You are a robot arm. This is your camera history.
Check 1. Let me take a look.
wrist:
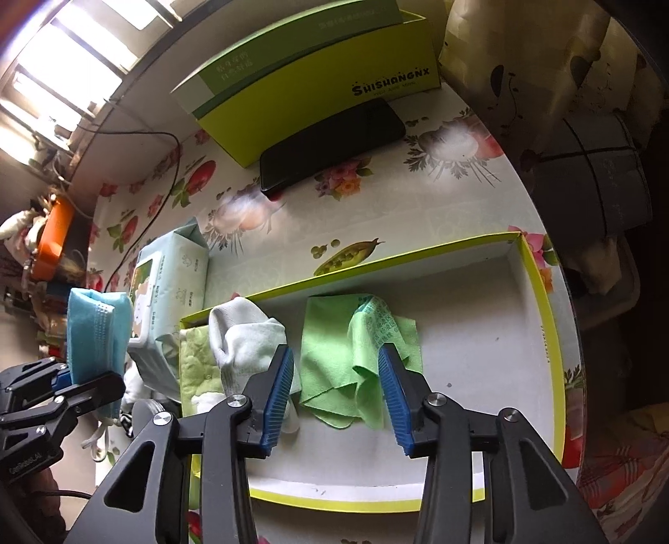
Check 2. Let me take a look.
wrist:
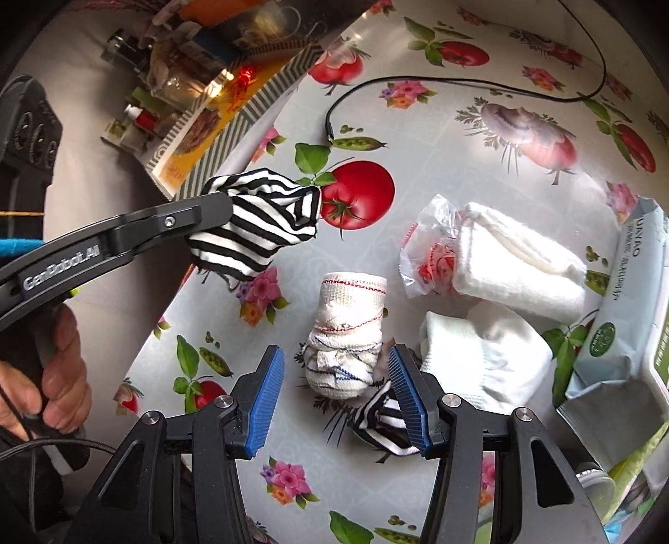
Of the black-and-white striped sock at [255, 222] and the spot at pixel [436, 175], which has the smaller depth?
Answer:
the black-and-white striped sock at [255, 222]
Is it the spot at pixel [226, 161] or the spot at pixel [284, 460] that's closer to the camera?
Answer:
the spot at pixel [284, 460]
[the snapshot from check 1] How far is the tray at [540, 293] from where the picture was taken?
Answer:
approx. 11.2 centimeters
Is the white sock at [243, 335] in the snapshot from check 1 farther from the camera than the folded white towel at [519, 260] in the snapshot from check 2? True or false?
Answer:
true
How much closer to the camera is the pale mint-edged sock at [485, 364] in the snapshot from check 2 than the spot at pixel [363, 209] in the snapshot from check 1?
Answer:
9.2 centimeters
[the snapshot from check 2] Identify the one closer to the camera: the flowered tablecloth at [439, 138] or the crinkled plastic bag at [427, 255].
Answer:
the crinkled plastic bag
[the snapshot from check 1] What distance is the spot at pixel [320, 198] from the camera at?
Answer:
approx. 23.0 centimeters
